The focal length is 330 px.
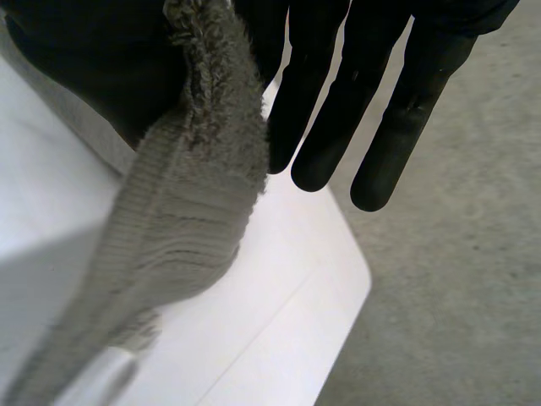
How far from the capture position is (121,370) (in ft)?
0.893

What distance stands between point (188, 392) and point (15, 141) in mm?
268

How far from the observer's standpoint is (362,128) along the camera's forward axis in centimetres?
65.0

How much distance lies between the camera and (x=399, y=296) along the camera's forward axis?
713mm

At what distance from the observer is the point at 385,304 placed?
2.411 feet

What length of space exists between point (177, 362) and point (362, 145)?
51.5 cm

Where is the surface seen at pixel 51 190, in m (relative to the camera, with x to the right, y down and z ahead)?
(-0.185, -0.008, 0.282)

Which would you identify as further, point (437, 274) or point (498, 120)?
point (437, 274)

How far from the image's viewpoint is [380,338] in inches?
30.09

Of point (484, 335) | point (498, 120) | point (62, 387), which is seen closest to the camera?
point (62, 387)

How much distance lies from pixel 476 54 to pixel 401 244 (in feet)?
1.187

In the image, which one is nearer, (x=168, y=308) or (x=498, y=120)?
(x=168, y=308)

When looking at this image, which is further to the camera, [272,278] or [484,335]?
[484,335]

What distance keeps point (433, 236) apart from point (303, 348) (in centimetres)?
35.9

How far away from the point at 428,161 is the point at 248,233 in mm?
377

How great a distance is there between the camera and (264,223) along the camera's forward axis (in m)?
0.489

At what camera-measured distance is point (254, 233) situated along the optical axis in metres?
0.465

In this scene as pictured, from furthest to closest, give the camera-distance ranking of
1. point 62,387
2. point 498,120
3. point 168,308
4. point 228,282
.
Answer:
1. point 498,120
2. point 228,282
3. point 168,308
4. point 62,387

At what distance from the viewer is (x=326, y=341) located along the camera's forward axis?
0.499 metres

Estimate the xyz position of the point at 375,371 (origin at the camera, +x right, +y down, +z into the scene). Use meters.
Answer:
(0.261, 0.414, 0.797)

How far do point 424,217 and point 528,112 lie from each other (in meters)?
0.236

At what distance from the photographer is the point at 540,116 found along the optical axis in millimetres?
512

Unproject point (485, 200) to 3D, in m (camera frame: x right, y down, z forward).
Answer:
(0.383, 0.000, 0.581)
